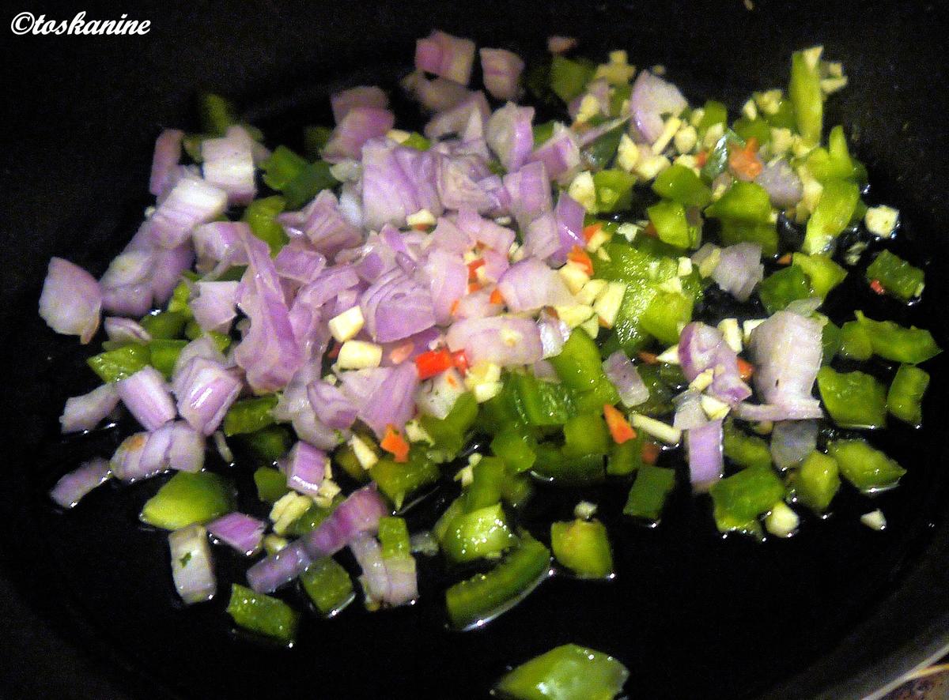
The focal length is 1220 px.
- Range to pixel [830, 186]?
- Estimated at 26.1 centimetres.
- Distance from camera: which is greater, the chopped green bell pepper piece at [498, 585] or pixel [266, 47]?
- I'd go with pixel [266, 47].
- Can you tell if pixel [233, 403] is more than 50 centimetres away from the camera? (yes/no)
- No
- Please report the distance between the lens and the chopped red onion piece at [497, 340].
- I'd say 23.4 centimetres.
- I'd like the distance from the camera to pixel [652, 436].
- Approximately 23.5 centimetres.
